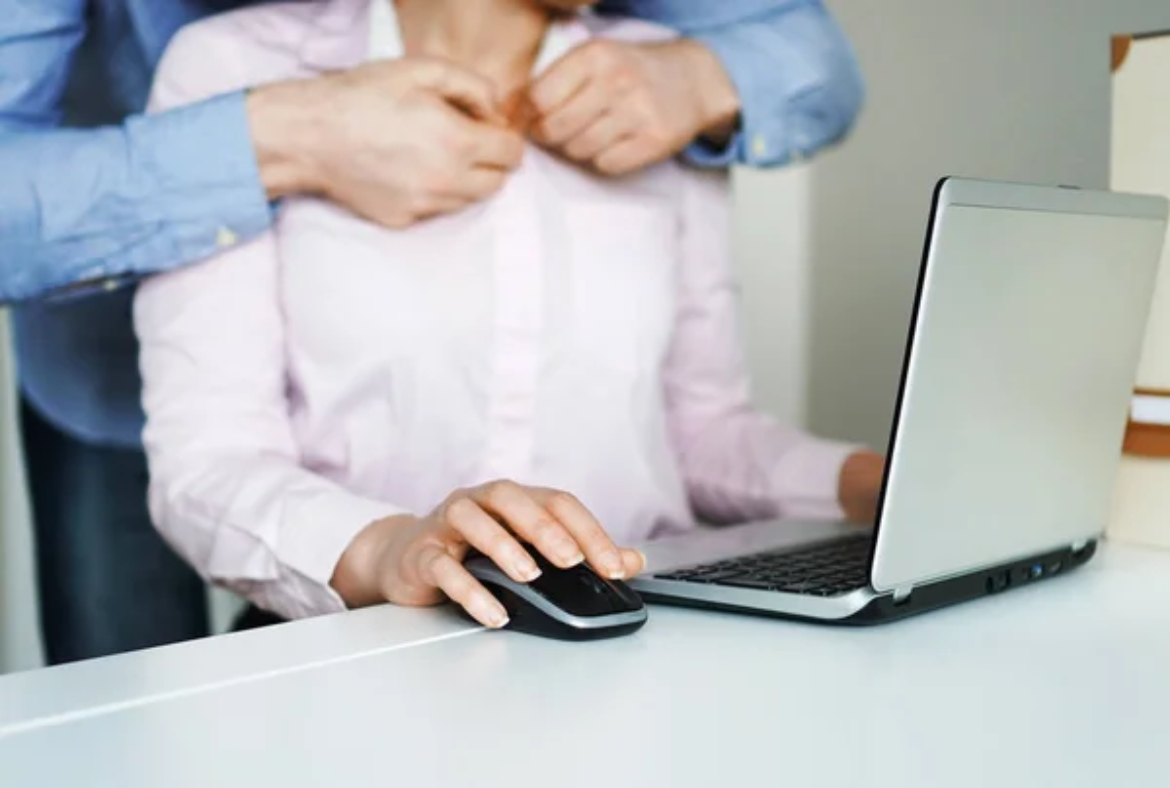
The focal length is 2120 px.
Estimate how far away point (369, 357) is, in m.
1.354
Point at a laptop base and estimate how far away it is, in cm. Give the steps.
Location: (915, 599)
Endpoints: (650, 603), (1094, 552)
Apparent size = √((1094 − 650)² + (603 − 552)²) = 447 px
Actual size ≈ 22.5 cm
Depth = focal length × actual size / apparent size = 2120 × 22.5 / 447 = 106.7 cm
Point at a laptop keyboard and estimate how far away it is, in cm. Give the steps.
Location: (790, 570)
Endpoints: (658, 578), (868, 562)
Apparent size = √((868 − 658)² + (578 − 562)²) = 211 px
Actual size ≈ 10.9 cm
Depth = focal length × actual size / apparent size = 2120 × 10.9 / 211 = 109.5 cm
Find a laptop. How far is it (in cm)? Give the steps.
Location: (968, 420)
Endpoints: (800, 619), (1159, 197)
Apparent size = √((1159 − 800)² + (619 − 197)²) = 554 px
Actual size ≈ 27.1 cm
Depth = focal length × actual size / apparent size = 2120 × 27.1 / 554 = 103.7 cm
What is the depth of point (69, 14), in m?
1.395
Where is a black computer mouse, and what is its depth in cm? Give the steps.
Location: (562, 601)
Endpoints: (465, 564), (644, 619)
Apparent size = √((644 − 465)² + (619 − 564)²) = 187 px
Actual size ≈ 8.9 cm
Depth = focal length × actual size / apparent size = 2120 × 8.9 / 187 = 100.9 cm
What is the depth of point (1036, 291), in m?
1.023
